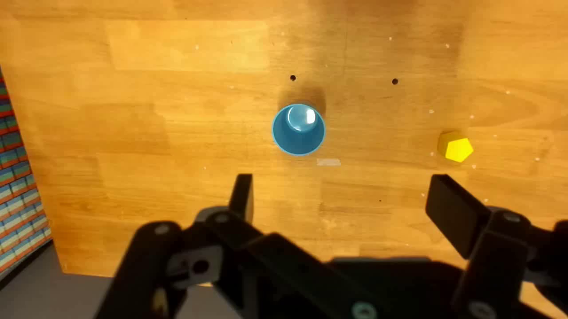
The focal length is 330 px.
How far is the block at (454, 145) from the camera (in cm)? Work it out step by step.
Actual span ≈ 4.5 cm
Edge pixels: (445, 157), (463, 135)
Apparent span = √((463 - 445)² + (157 - 135)²) = 28 px
Distance from the camera = focal length · actual span / apparent span = 330 · 4.5 / 28 = 53.0 cm
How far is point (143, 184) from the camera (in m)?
0.656
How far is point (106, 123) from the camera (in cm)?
61.9
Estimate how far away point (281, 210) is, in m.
0.638
